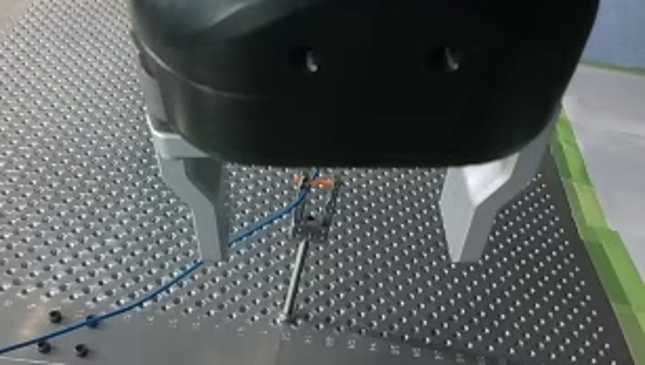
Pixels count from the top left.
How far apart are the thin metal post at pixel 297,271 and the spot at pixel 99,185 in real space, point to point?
25.7 cm
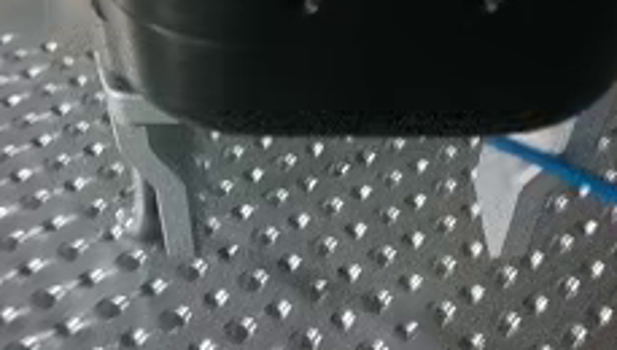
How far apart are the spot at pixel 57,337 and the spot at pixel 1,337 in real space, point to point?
1.6 cm
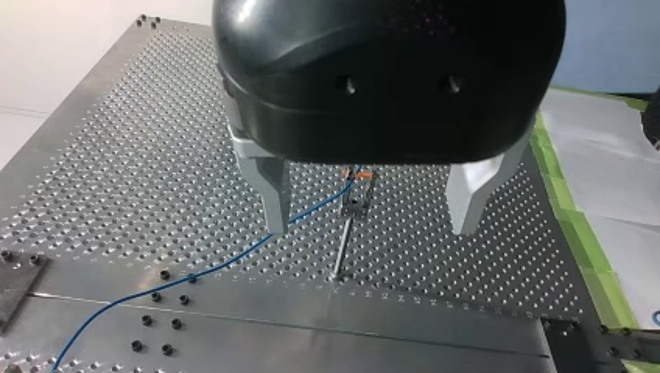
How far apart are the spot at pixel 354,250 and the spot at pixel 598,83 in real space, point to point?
85.8 cm
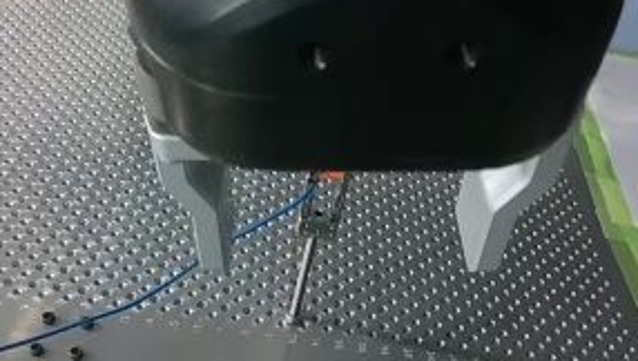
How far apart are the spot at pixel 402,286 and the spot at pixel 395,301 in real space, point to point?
2.1 cm
